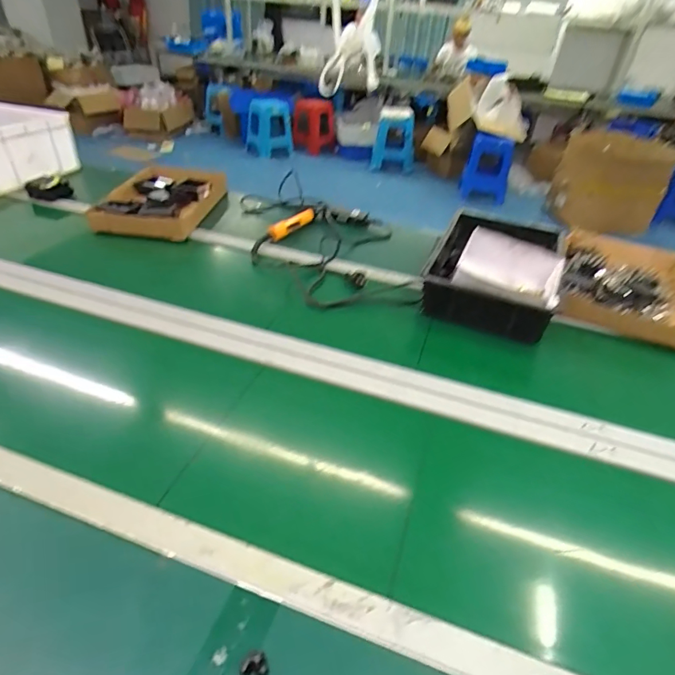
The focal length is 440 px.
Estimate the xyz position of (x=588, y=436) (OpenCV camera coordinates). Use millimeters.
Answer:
(389, 154, 678)

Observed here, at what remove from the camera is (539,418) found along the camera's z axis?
69.5 centimetres

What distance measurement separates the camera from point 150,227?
1.138 meters

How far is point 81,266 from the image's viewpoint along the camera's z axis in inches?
54.31

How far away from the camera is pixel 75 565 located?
1.604 feet

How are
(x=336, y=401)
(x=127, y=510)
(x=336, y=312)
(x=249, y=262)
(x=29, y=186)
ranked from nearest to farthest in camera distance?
(x=127, y=510) < (x=336, y=401) < (x=336, y=312) < (x=249, y=262) < (x=29, y=186)

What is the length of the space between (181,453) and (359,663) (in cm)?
99.8

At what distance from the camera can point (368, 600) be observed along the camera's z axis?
1.546 ft

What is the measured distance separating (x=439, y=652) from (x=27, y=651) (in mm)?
404

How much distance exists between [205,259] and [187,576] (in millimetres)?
882

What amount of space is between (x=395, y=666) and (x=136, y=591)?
279 millimetres

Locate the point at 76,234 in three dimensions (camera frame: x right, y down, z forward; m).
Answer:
(-0.798, -0.314, 1.339)

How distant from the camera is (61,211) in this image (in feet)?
4.334

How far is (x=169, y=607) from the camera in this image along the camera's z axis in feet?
1.496

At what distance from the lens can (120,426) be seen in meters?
1.305

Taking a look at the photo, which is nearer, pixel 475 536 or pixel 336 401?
pixel 336 401

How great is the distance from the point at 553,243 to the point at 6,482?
1.156 m

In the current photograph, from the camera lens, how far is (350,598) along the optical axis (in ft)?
1.549

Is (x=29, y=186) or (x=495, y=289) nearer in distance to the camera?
(x=495, y=289)

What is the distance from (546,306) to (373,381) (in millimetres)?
357

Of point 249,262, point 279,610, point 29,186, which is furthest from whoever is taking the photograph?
point 29,186

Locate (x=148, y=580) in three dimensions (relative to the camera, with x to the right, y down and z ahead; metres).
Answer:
(-0.205, 0.264, 0.476)

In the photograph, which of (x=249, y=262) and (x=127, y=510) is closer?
(x=127, y=510)
